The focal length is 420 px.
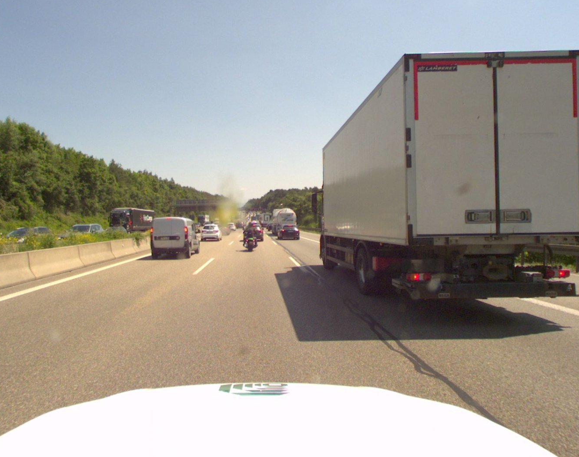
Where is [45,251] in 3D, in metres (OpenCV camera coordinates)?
(-7.62, 0.70, 12.45)

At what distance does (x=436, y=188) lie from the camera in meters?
5.29

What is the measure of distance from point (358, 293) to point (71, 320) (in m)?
5.63

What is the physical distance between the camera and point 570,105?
20.3ft

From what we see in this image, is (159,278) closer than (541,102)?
No

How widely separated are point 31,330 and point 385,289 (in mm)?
6334

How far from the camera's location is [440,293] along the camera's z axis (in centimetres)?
601

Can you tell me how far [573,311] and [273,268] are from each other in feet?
28.8

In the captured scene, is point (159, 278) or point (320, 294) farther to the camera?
point (159, 278)

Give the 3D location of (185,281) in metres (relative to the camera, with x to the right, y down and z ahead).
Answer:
(-2.79, 1.41, 10.96)

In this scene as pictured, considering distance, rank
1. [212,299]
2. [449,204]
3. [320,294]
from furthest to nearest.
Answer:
1. [320,294]
2. [212,299]
3. [449,204]

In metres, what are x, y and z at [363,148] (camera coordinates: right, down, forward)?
(1.45, -1.59, 8.72)

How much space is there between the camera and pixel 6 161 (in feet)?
181

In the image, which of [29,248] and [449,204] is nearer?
[449,204]

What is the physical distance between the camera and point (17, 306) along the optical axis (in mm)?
7605

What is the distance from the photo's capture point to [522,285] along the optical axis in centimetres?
637

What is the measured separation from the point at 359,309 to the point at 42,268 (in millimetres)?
9754

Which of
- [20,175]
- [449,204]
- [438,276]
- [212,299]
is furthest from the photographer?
[20,175]

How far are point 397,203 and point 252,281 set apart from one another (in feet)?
17.8

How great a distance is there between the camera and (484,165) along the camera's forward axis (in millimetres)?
6081

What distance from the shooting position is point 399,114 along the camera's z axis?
6556 mm

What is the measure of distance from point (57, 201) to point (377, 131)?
73.8 meters

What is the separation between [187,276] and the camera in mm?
12316
